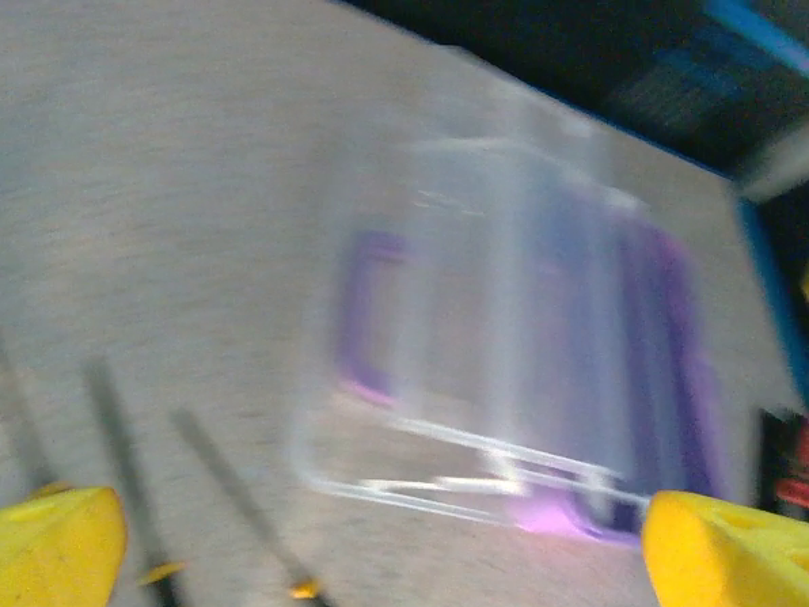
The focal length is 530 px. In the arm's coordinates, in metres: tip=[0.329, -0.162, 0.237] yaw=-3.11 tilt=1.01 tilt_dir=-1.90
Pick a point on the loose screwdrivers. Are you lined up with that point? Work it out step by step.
Loose screwdrivers: at (173, 603)
Going straight down, the gripper lands at: (171, 552)
Error right in the image ≈ 0.003 m
Error up in the image ≈ -0.023 m
Image right, in the arm's axes = (cos(yaw), sin(yaw)) = (cos(-3.11), sin(-3.11)) = (-1.000, -0.032)
Image up, in the arm's axes = (-sin(yaw), cos(yaw)) = (0.032, -1.000)
Move = error right × image right + error up × image up = 0.003 × (-1.000, -0.032) + (-0.023) × (0.032, -1.000) = (-0.004, 0.023) m
Goal = tip + move = (0.329, -0.162) + (-0.004, 0.023) = (0.325, -0.139) m
Length of the move = √((-0.004)² + 0.023²) = 0.023 m
Lined up (within 0.02 m)? 0.023 ≥ 0.02, so no
